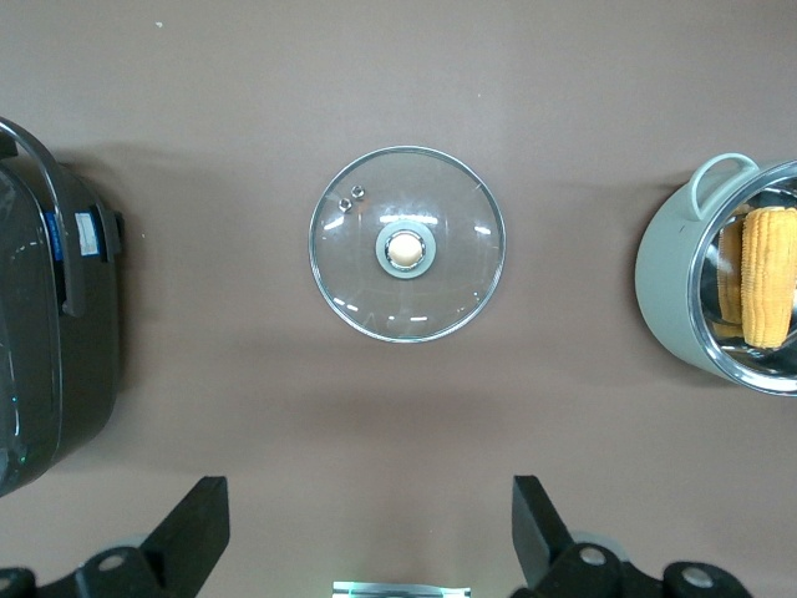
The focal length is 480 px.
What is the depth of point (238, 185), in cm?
58.6
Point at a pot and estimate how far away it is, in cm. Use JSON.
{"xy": [679, 262], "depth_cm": 48.9}
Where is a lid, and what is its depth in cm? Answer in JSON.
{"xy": [407, 246], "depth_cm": 53.6}
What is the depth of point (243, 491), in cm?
65.1
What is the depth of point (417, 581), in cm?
67.1
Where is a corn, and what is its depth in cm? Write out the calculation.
Location: (770, 227)
Opposite edges: (768, 207), (768, 346)
Apparent size = 346 - 207 = 139 px
Physical size ≈ 15.4 cm
Distance from the camera = focal length × physical size / apparent size = 480 × 15.4 / 139 = 53.2 cm
